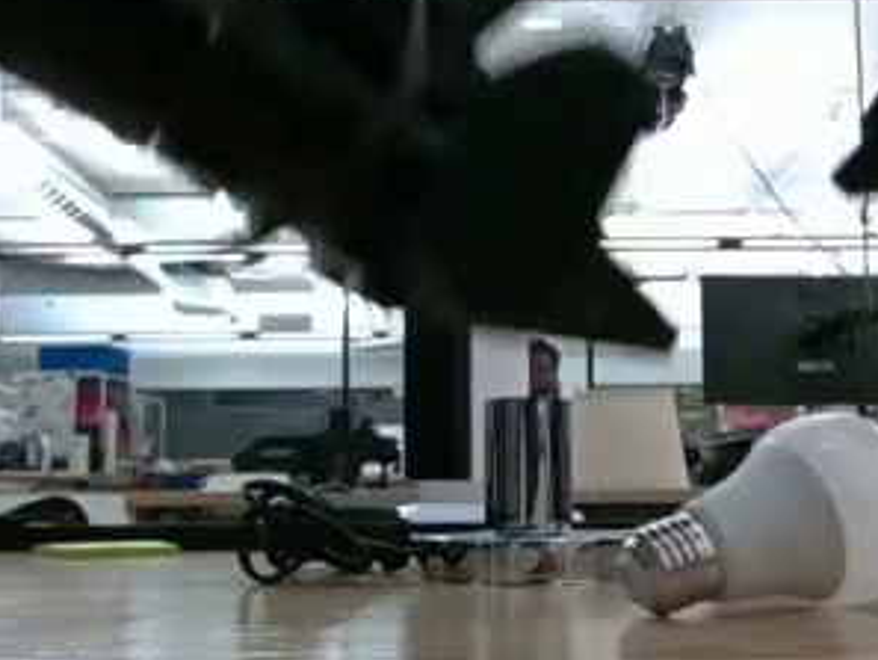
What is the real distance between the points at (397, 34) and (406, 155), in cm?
2.9
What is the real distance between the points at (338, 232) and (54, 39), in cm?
7.8
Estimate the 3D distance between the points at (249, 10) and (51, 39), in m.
0.045
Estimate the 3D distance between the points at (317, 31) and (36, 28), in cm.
6.3
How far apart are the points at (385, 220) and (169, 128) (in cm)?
5.6
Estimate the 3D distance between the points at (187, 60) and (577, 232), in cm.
11.0
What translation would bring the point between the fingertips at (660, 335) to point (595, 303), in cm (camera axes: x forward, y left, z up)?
-2.2, 2.3, 0.8
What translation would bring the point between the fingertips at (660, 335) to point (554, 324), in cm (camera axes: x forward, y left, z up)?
-2.8, 3.6, 0.2
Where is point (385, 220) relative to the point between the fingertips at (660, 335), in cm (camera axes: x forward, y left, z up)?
-5.4, 8.1, 2.6
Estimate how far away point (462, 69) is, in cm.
24.0
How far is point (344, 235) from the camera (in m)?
0.245
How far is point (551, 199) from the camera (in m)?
0.184
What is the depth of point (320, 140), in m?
0.234
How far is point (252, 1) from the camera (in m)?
0.227
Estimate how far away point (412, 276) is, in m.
0.206
